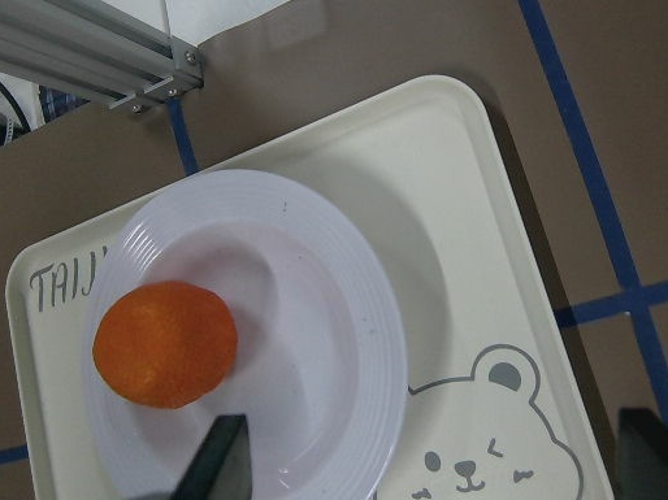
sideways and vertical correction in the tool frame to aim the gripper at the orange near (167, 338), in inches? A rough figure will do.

5 in to the left and 1 in down

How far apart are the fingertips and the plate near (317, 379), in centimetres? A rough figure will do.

21 cm

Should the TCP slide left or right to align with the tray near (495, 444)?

right

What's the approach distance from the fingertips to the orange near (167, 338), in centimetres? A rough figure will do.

16 cm

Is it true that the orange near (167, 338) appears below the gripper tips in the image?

no

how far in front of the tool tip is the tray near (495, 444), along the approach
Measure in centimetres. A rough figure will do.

15 cm

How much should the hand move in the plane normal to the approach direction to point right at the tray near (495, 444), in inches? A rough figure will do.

2 in to the right and 3 in down

